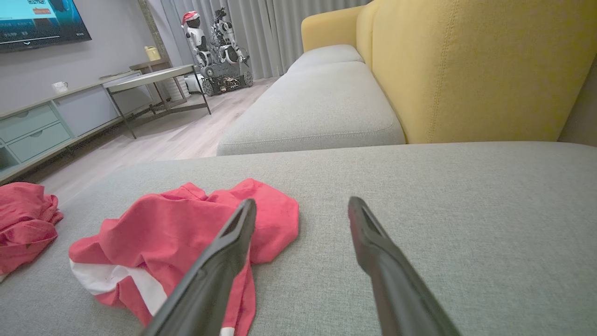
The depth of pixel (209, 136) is 1.78 meters.
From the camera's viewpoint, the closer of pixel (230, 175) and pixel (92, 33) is pixel (230, 175).
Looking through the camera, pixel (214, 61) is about 3.28 meters away.
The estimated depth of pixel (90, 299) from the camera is 0.25 meters.
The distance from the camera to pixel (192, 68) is 2.10 meters.
